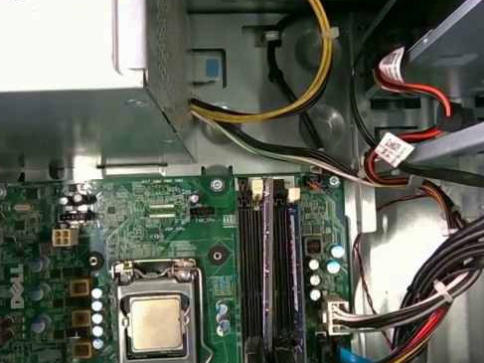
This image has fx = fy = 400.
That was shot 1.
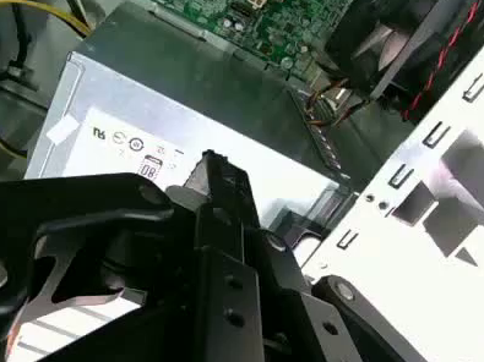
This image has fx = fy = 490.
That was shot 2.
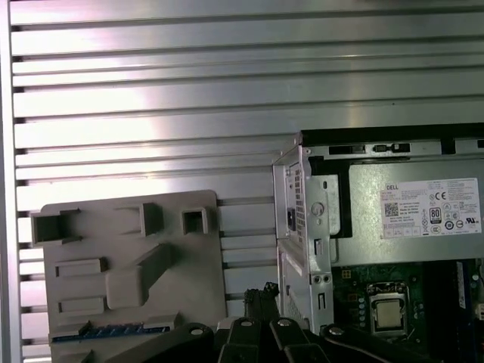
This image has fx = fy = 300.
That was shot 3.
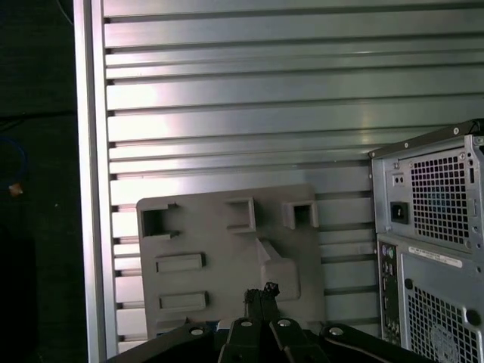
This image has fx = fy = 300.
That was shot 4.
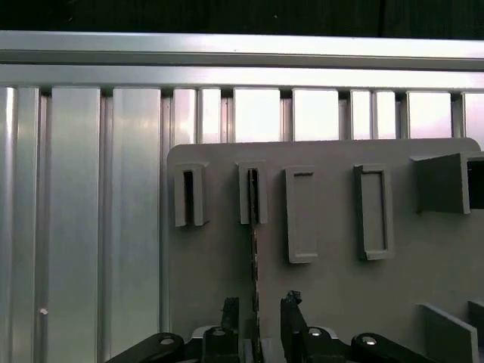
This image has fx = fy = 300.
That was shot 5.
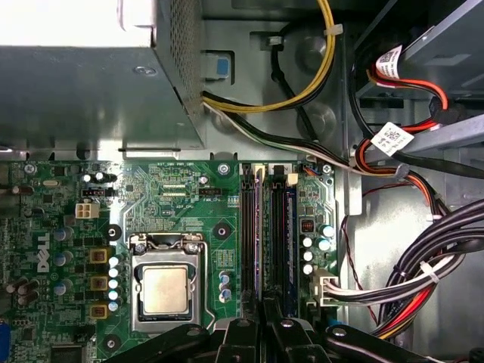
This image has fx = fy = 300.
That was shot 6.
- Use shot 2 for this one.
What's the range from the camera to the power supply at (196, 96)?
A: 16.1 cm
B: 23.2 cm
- B
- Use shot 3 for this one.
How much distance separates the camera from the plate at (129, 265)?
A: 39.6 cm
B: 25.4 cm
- B
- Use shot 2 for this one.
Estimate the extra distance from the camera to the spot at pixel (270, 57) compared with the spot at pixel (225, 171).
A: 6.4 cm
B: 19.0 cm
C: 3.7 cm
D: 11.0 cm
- B
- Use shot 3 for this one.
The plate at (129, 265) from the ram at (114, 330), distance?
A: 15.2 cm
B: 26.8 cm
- A
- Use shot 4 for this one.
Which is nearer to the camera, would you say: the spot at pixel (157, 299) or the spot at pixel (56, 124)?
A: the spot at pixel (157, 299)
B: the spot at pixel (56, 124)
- A
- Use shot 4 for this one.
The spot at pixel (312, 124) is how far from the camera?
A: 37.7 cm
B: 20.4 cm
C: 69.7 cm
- A
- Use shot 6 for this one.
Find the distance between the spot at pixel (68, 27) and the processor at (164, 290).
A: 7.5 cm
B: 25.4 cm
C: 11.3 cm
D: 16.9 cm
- D
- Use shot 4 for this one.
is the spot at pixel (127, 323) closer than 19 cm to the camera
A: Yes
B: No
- B
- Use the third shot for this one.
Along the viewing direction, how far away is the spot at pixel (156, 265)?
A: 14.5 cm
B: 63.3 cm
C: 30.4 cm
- C
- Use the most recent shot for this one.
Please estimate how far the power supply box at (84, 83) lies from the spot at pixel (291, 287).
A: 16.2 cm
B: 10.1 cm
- A
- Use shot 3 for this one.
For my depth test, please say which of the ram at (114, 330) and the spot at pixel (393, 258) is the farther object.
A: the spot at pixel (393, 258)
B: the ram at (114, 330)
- B
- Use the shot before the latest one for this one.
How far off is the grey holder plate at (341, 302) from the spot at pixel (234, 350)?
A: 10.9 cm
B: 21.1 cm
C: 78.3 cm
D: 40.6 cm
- A
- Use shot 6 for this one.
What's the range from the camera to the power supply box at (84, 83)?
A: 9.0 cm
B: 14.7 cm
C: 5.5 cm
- A
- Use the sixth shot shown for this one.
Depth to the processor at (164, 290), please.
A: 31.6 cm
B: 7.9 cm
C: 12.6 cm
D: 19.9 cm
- D
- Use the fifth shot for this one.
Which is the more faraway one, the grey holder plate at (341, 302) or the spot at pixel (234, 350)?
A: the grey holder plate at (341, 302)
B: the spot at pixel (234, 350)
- A
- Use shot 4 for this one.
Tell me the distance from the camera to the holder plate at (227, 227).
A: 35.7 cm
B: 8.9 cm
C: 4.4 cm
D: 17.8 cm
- A
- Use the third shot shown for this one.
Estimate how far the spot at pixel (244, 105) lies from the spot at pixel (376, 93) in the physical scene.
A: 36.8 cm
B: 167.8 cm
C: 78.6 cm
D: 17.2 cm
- D
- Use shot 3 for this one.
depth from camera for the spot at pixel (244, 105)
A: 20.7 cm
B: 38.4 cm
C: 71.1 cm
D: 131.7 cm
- B
